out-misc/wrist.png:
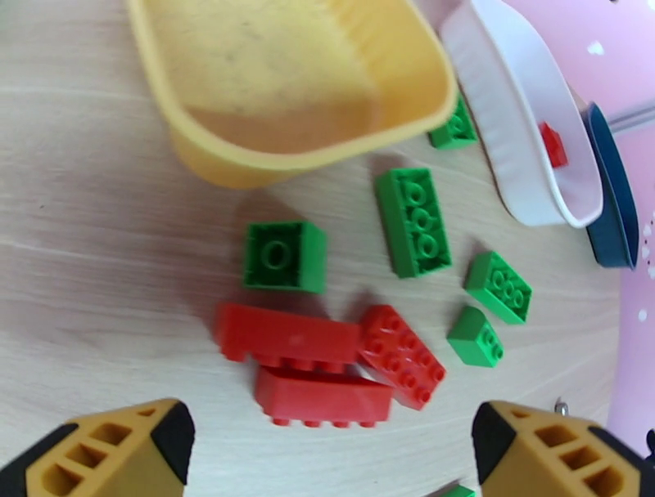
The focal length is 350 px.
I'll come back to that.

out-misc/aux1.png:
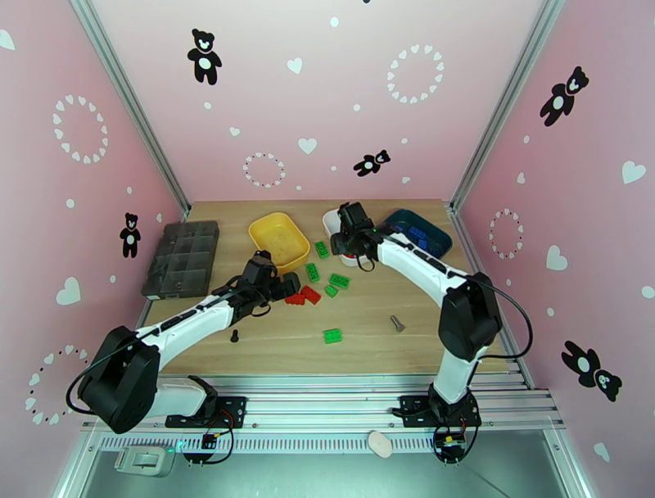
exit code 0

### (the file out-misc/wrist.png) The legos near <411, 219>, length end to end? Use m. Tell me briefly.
Approximately 0.064 meters.

